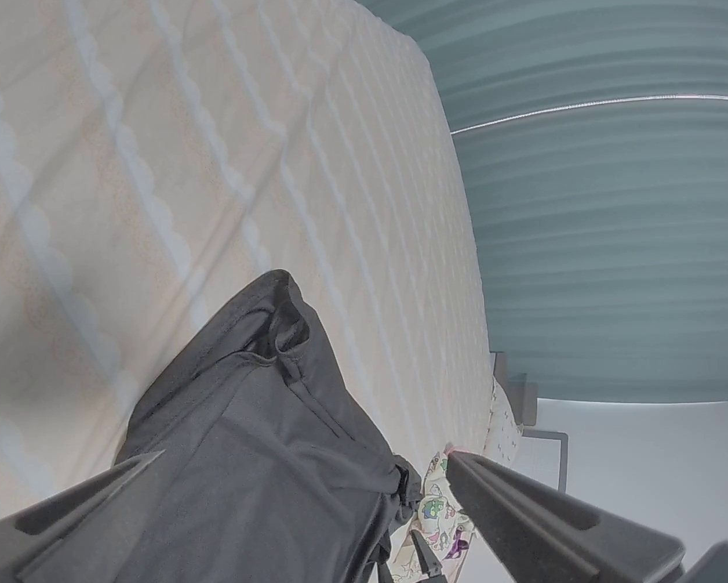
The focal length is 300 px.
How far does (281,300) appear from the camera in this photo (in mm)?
255

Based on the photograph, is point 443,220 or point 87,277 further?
point 443,220

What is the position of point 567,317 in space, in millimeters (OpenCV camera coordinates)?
(1167, 130, 1589)

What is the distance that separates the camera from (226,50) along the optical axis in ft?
0.734

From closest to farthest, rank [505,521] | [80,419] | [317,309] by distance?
1. [505,521]
2. [80,419]
3. [317,309]

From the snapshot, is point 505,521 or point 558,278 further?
point 558,278

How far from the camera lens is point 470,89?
1.250m

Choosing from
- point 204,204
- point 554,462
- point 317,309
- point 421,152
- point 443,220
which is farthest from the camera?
point 554,462

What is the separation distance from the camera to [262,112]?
26.0cm

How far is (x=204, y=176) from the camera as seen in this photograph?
203 mm

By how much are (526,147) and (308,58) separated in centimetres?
130.8

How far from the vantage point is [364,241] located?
40.8 centimetres

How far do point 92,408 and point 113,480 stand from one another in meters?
0.116

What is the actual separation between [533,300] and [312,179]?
1672 millimetres

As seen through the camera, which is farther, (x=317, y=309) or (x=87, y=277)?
(x=317, y=309)

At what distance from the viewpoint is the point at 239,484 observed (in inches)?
7.95

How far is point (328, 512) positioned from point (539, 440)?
176.7cm

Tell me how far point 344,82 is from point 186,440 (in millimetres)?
497

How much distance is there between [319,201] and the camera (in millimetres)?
327

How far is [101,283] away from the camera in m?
0.134

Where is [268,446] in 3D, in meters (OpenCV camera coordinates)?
(-0.080, 0.135, 0.232)

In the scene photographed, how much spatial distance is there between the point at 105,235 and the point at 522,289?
1.828 meters

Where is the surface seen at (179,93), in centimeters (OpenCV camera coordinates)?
(-13.6, -16.0, 18.4)
